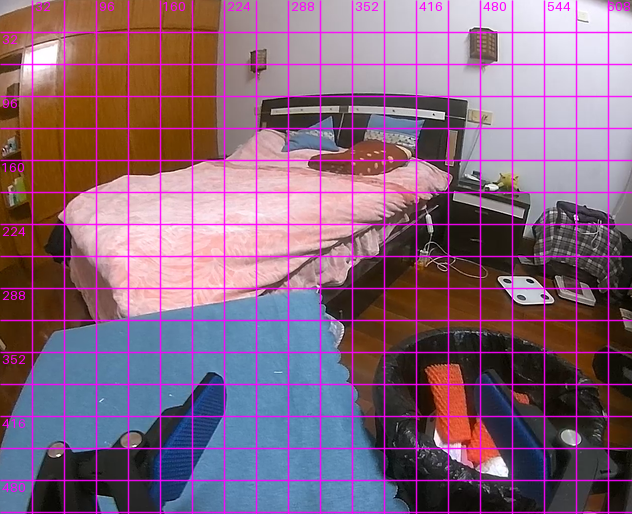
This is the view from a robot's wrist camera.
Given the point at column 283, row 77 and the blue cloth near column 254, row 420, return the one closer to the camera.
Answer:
The blue cloth near column 254, row 420
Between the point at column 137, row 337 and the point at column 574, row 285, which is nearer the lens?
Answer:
The point at column 137, row 337
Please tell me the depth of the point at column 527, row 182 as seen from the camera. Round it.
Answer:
Approximately 1.7 m
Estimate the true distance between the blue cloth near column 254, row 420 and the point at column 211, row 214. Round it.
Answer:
Approximately 0.8 m
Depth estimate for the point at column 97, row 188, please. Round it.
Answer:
Approximately 1.5 m
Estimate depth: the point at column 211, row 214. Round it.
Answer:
Approximately 1.0 m
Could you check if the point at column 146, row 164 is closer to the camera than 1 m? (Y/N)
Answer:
N
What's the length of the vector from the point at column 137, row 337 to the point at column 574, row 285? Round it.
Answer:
Approximately 2.1 m
